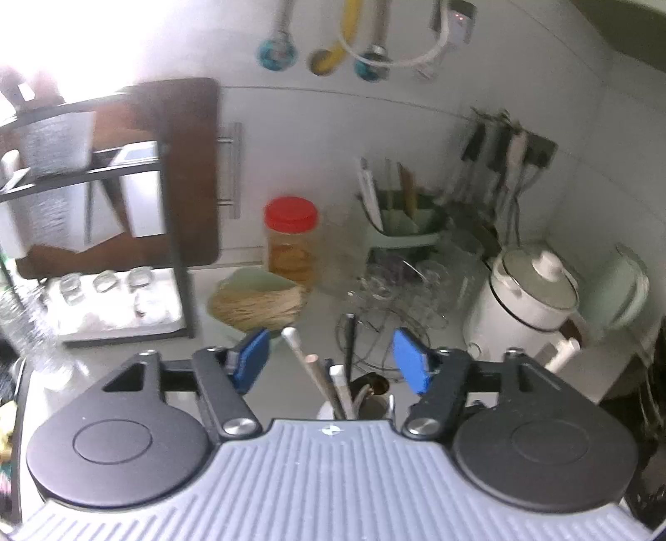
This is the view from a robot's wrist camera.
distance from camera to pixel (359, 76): 0.44 metres
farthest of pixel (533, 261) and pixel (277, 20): pixel (533, 261)
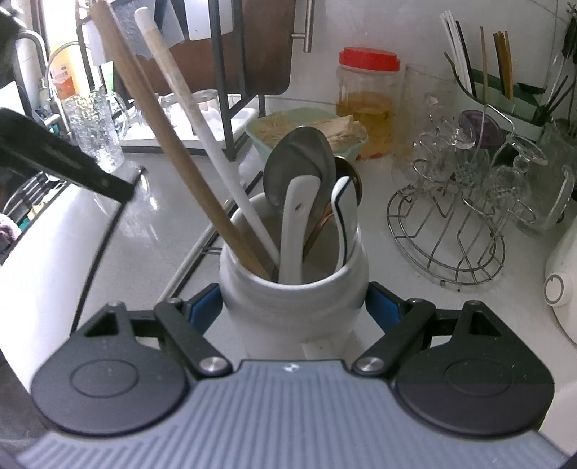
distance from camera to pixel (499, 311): 0.21 metres
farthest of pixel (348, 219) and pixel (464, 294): pixel (464, 294)
